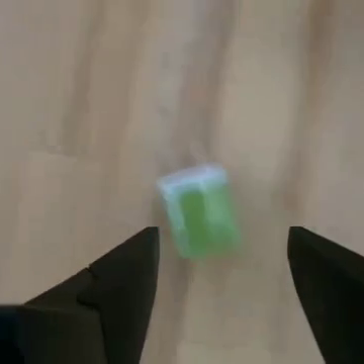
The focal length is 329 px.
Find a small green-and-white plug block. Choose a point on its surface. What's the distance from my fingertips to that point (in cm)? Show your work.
Where the fingertips would meet: pixel (223, 239), depth ≈ 10.9 cm
Small green-and-white plug block: pixel (198, 210), depth ≈ 13.7 cm
Forward = object depth - fingertip depth = 13.7 - 10.9 = 2.8 cm
Right of the fingertips ≈ -0.7 cm
Down from the fingertips ≈ -0.7 cm
Total distance = √(forward² + right² + down²) = √(2.8² + (-0.7)² + (-0.7)²) = 3.0 cm
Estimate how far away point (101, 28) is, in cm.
17.1
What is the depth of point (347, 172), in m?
0.17
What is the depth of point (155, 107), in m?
0.17
